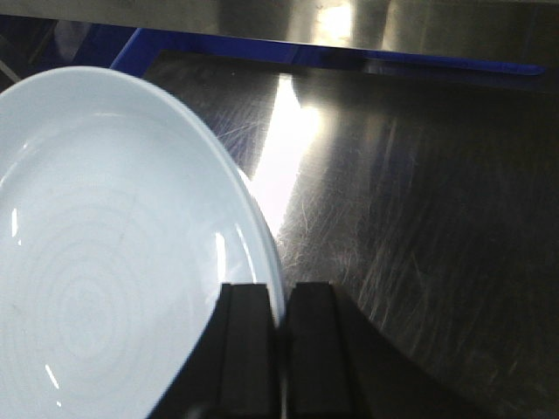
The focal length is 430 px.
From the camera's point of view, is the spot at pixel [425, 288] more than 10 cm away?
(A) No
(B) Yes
(B)
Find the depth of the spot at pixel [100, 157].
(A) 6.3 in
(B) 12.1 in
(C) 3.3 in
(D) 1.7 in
(A)
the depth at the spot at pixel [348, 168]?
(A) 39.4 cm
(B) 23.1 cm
(A)
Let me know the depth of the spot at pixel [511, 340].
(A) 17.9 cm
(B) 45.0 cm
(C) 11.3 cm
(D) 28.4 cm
(D)
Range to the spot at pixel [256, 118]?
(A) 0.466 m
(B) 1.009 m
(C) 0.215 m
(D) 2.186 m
(A)
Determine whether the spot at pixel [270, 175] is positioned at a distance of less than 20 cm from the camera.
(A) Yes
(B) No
(B)
